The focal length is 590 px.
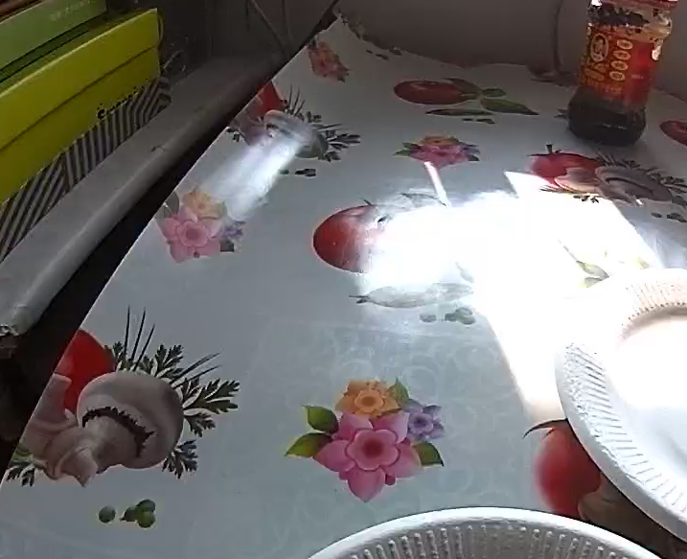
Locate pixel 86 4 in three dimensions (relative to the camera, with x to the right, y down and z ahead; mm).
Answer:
(-241, -259, 458)

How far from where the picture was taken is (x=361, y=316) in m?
0.278

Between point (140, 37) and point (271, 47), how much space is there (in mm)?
208

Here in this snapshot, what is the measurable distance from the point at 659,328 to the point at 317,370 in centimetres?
16.1

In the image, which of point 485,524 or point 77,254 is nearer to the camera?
point 485,524

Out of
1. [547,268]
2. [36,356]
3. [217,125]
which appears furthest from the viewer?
[217,125]

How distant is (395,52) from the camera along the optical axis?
1.996 feet

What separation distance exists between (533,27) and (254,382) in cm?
52.0

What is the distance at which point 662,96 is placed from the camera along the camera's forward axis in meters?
0.562

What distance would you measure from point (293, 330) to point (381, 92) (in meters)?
0.316

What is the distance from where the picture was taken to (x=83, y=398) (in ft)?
0.806

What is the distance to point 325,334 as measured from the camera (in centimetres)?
27.1

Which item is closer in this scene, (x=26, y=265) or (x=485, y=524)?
(x=485, y=524)

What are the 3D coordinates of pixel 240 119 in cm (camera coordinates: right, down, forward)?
(-7.5, -11.4, 40.2)

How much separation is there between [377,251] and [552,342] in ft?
0.353

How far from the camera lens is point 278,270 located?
31.2 cm

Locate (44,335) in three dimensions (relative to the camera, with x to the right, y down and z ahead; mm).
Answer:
(-203, 24, 361)

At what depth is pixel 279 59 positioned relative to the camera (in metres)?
0.669

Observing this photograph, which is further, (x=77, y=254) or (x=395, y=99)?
(x=395, y=99)

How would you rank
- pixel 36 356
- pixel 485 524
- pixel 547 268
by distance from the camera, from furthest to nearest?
pixel 36 356, pixel 547 268, pixel 485 524

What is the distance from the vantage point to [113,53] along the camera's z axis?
17.88 inches

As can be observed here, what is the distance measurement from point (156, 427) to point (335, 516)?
0.090 metres

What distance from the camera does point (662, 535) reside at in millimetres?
174
